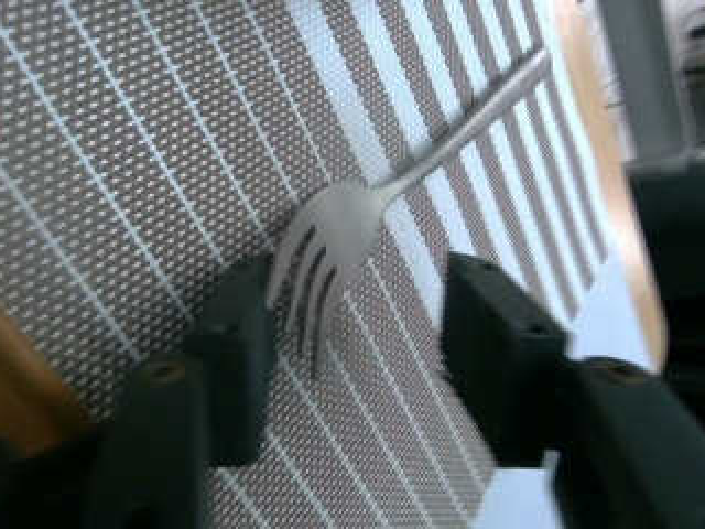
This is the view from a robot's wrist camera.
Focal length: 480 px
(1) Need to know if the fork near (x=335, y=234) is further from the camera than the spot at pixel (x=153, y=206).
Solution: Yep
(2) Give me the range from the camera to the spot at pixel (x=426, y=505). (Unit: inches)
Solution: It's roughly 6.0 inches from the lens.
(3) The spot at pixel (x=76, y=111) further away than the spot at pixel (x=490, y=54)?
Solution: Nope
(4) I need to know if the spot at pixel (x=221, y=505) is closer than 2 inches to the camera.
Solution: Nope
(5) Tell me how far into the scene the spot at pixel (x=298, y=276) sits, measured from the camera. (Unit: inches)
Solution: Looks like 4.5 inches.
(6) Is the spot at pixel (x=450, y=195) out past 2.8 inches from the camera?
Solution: Yep
